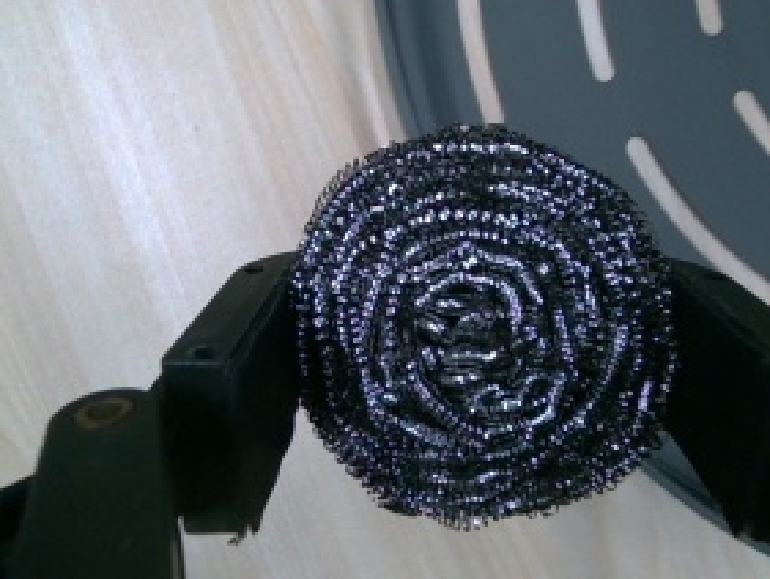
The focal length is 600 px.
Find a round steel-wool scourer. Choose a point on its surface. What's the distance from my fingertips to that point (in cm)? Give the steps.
Where the fingertips would meet: at (462, 284), depth ≈ 11.2 cm
Round steel-wool scourer: at (483, 294), depth ≈ 8.0 cm
Ahead = object depth − fingertip depth = 8.0 − 11.2 = -3.2 cm
Right of the fingertips ≈ 0.0 cm
Down from the fingertips ≈ 0.0 cm
Straight-line distance = √(ahead² + right² + down²) = √((-3.2)² + 0.0² + 0.0²) = 3.2 cm
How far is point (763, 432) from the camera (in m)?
0.07
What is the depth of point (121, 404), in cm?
6.7
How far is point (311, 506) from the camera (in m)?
0.20
